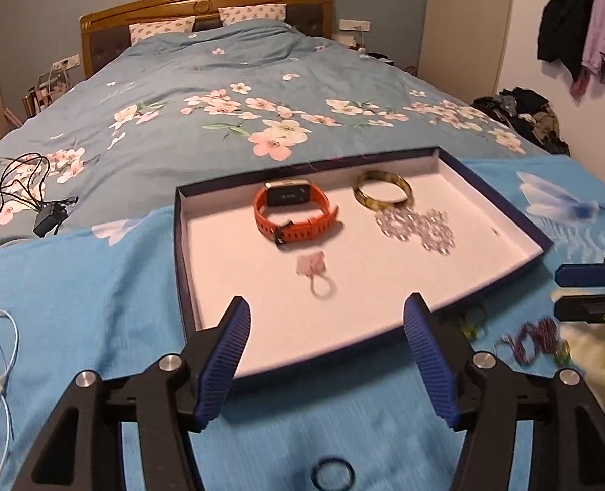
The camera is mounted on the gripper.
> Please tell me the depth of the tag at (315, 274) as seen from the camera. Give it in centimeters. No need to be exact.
23 cm
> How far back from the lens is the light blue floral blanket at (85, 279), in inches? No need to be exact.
9 in
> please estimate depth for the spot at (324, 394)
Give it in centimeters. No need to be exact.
17 cm
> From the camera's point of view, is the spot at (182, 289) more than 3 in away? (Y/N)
Y
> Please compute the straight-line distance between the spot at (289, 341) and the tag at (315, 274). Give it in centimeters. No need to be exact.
6 cm
